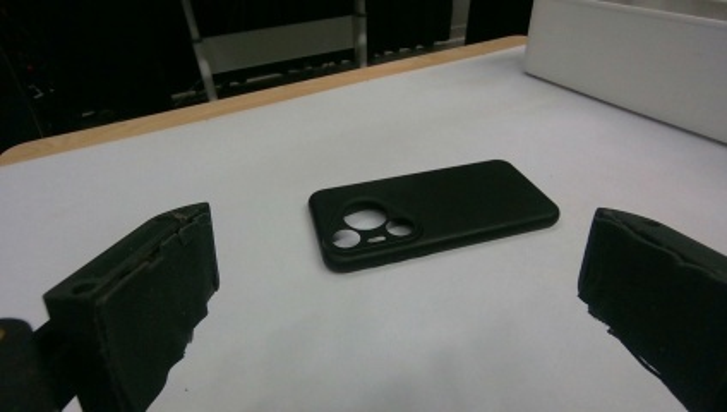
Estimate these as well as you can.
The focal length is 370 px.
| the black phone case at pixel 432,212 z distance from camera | 9.9 in. |
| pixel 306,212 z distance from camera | 10.6 in. |
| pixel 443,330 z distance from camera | 7.6 in. |
